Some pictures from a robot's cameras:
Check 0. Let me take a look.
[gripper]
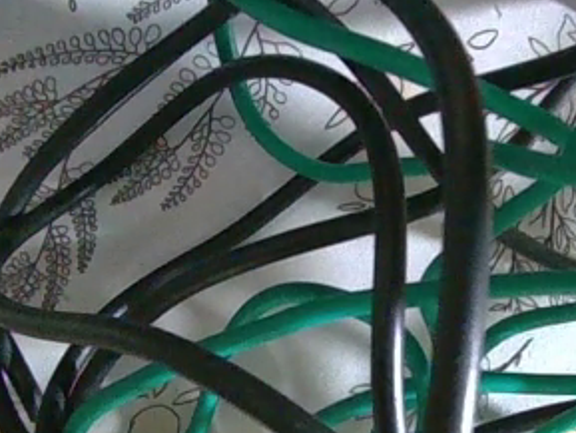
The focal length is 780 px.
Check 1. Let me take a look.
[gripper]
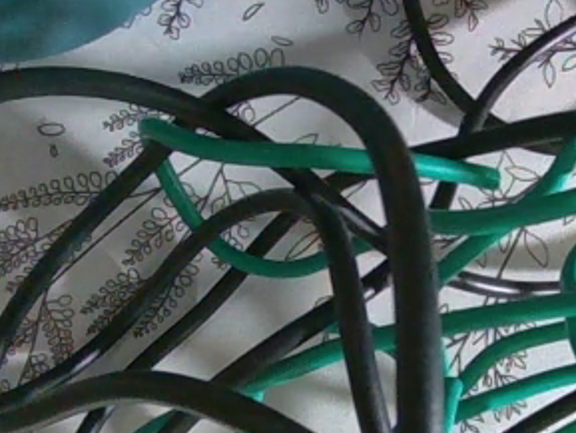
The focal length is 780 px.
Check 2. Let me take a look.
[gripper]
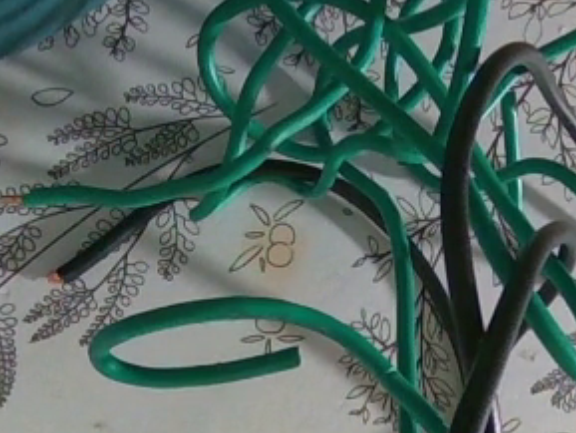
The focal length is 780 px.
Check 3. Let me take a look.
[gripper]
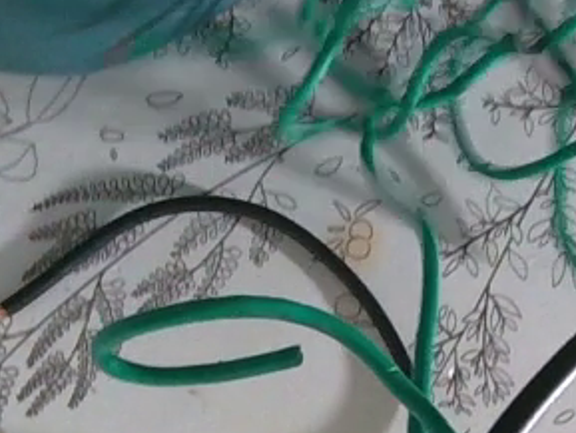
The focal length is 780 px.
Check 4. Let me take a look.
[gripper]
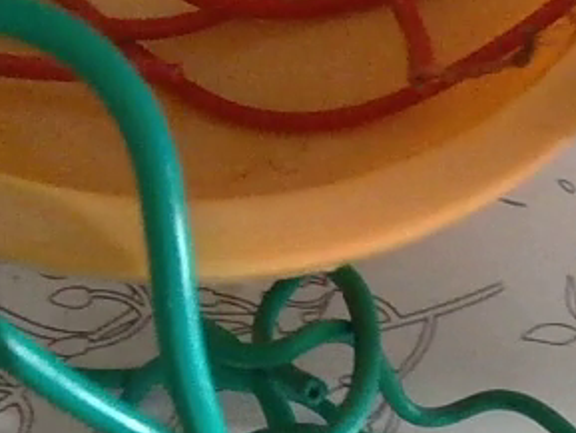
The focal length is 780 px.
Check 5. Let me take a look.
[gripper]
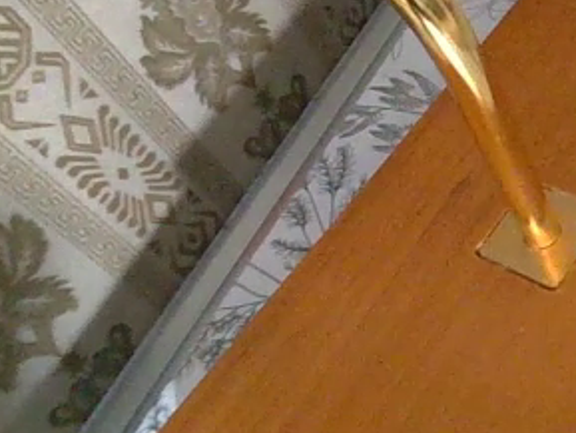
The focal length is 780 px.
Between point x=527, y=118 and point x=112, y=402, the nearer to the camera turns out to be point x=527, y=118.
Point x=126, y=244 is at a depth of 331mm.
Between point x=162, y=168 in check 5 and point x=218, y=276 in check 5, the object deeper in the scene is point x=162, y=168 in check 5.
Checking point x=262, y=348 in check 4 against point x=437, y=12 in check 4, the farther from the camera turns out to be point x=437, y=12 in check 4.
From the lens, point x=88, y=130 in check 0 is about 130mm away.
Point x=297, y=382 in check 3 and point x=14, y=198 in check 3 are 65mm apart.
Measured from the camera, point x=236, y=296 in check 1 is 139mm away.
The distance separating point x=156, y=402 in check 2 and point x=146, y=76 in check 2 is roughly 62mm.
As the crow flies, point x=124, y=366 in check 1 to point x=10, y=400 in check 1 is 18mm.
